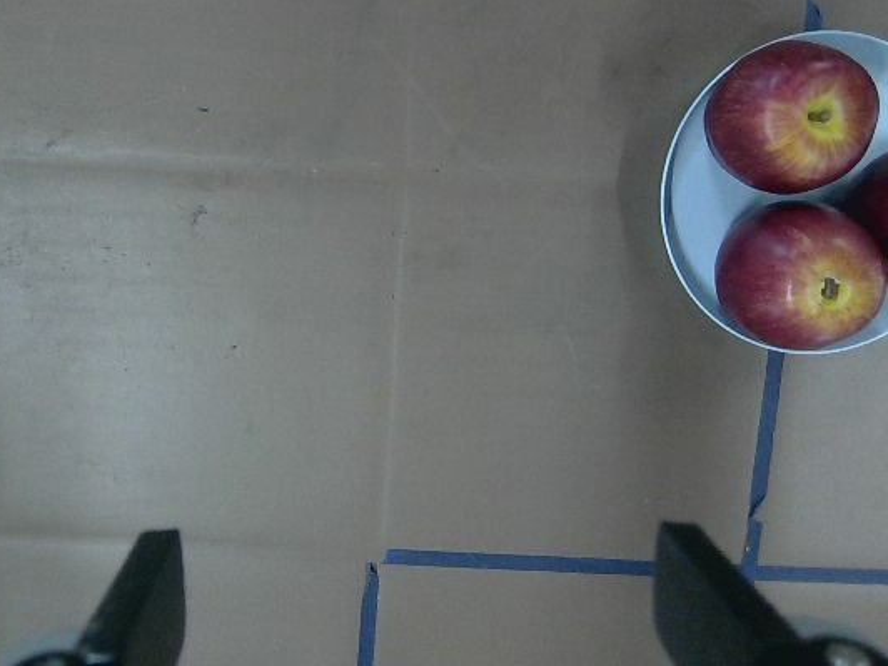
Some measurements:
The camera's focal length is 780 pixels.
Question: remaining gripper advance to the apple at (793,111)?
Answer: 9.3 inches in the pointing direction.

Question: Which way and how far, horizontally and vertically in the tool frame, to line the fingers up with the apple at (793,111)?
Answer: Move 8.0 inches to the right and 4.3 inches up.

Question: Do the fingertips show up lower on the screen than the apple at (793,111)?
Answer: Yes.

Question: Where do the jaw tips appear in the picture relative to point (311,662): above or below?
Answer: The jaw tips appear above point (311,662) in the picture.

